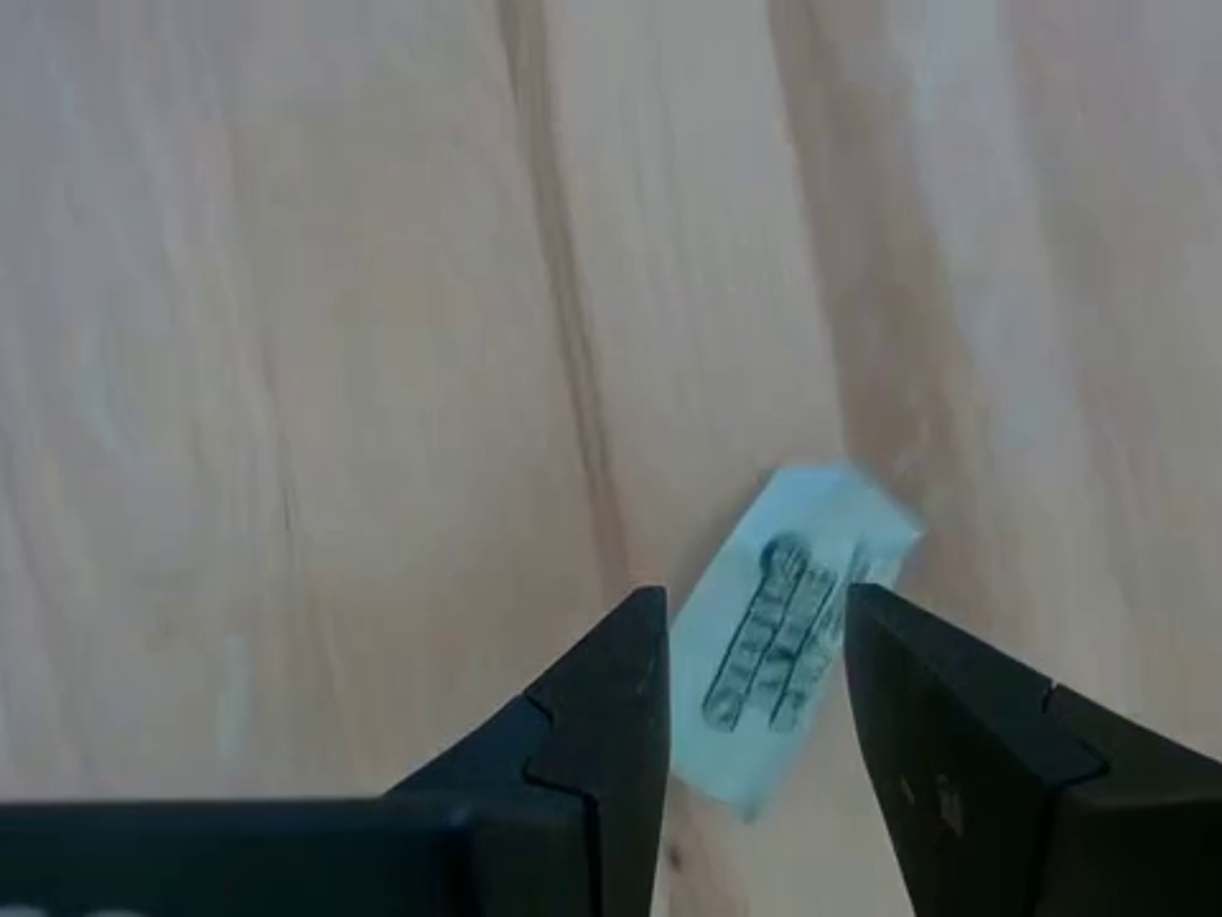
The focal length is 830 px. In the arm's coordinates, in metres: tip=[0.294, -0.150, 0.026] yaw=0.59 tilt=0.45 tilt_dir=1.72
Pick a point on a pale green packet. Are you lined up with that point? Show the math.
Pale green packet: at (826, 533)
Where the gripper would land: (695, 589)
Offset right in the picture ≈ 0.025 m
Offset up in the picture ≈ 0.010 m
Picture right, in the arm's axes = (cos(yaw), sin(yaw)) = (cos(0.59), sin(0.59)) = (0.831, 0.556)
Picture up, in the arm's axes = (-sin(yaw), cos(yaw)) = (-0.556, 0.831)
Move = offset right × picture right + offset up × picture up = 0.025 × (0.831, 0.556) + 0.010 × (-0.556, 0.831) = (0.015, 0.022) m
New position = tip + move = (0.294, -0.150) + (0.015, 0.022) = (0.309, -0.128) m
Length of the move = √(0.015² + 0.022²) = 0.027 m
Lined up (within 0.02 m)? 0.027 ≥ 0.02, so no
